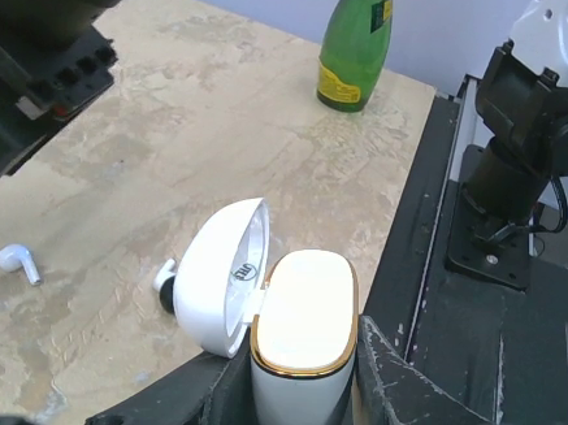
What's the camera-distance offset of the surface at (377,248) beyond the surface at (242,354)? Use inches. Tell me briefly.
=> Roughly 11.8 inches.
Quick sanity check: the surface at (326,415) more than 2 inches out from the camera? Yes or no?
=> Yes.
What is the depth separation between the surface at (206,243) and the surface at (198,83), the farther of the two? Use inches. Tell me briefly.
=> It's 17.3 inches farther away.
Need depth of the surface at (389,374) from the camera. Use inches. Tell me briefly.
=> Depth: 3.7 inches.
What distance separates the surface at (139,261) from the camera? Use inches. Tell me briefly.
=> 14.1 inches from the camera.
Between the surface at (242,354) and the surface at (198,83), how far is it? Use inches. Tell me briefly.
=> ~18.9 inches
